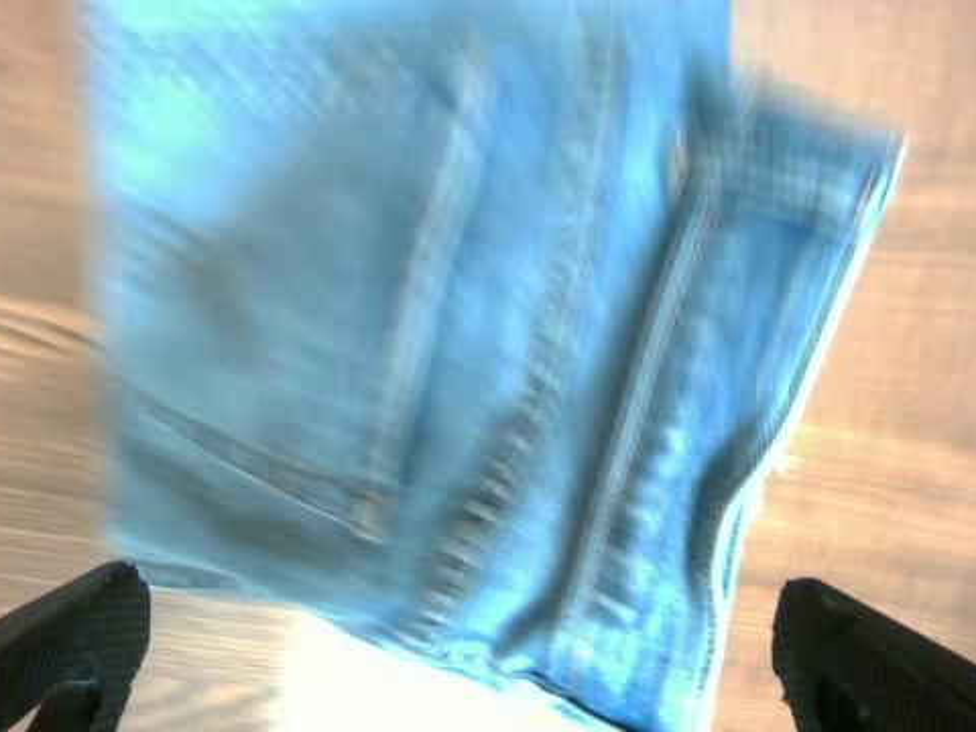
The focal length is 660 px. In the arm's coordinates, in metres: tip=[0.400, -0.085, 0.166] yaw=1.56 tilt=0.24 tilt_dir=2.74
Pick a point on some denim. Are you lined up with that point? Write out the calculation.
Denim: at (484, 234)
Spot straight below the gripper: (423, 352)
Offset right in the image: about 0.024 m
Offset up in the image: about 0.046 m
Image right, in the arm's axes = (cos(yaw), sin(yaw)) = (cos(1.56), sin(1.56)) = (0.011, 1.000)
Image up, in the arm's axes = (-sin(yaw), cos(yaw)) = (-1.000, 0.011)
Move = offset right * image right + offset up * image up = 0.024 * (0.011, 1.000) + 0.046 * (-1.000, 0.011) = (-0.046, 0.025) m
Target = tip + move = (0.400, -0.085) + (-0.046, 0.025) = (0.354, -0.060) m
Distance to move = sqrt((-0.046)^2 + 0.025^2) = 0.052 m
Lined up (within 0.02 m)? 0.052 >= 0.02, so no
